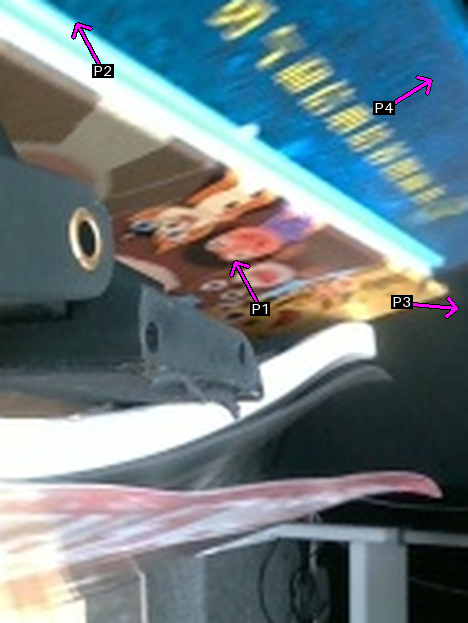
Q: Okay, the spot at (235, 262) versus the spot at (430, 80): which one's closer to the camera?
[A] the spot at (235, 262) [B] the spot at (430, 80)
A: [B]
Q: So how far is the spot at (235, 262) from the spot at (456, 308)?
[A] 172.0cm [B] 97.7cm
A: [A]
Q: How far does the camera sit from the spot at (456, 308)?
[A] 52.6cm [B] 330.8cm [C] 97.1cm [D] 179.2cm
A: [D]
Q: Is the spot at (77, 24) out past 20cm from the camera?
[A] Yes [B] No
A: [B]
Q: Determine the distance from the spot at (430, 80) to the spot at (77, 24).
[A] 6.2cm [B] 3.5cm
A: [A]
